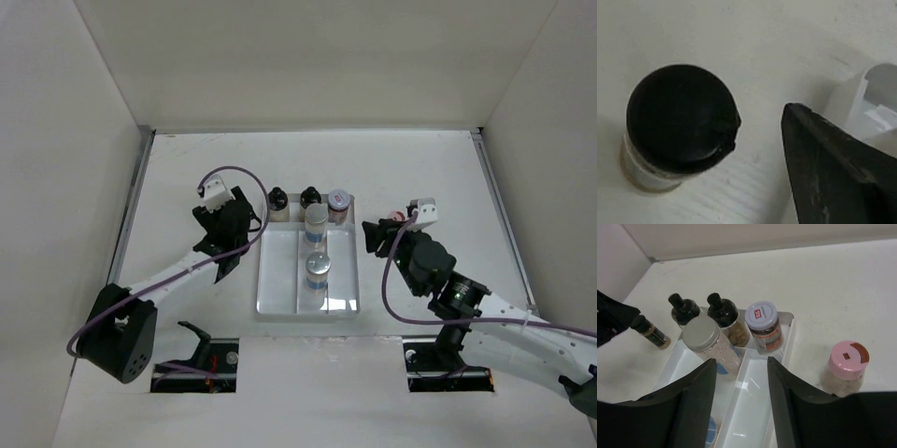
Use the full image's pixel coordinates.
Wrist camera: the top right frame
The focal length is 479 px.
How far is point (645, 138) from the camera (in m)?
0.167
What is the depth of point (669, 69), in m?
0.179
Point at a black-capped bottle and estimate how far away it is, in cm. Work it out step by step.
Pixel: (680, 126)
Endpoints: (648, 75), (700, 173)
Size in pixels = √((700 − 648)² + (173 − 75)²) = 111 px
Physical size ≈ 4.0 cm
Distance = focal length × physical size / size in pixels = 479 × 4.0 / 111 = 17.3 cm
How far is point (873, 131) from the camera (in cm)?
29.5
